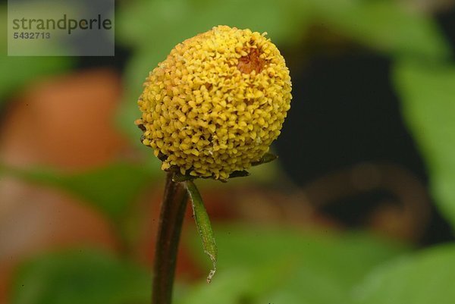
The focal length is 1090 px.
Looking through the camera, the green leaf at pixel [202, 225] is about 11 cm away.
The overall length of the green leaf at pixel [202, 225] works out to 1 cm.
